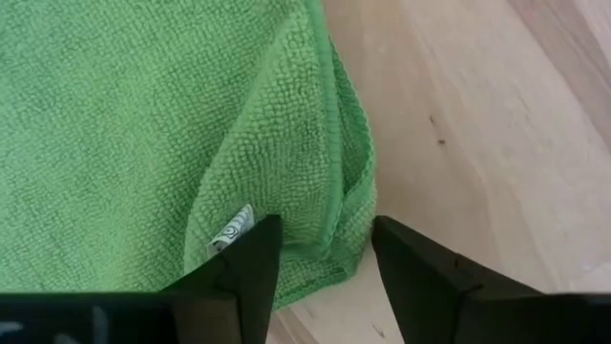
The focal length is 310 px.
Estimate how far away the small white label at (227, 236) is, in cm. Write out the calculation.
Actual span: about 2.1 cm
Endpoints: (208, 256), (253, 211)
Apparent span = sqrt((253 - 208)^2 + (256 - 211)^2) = 64 px
Distance = focal length * actual span / apparent span = 310 * 2.1 / 64 = 10.2 cm
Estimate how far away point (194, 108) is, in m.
0.107
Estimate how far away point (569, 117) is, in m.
0.106
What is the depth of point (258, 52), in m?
0.105
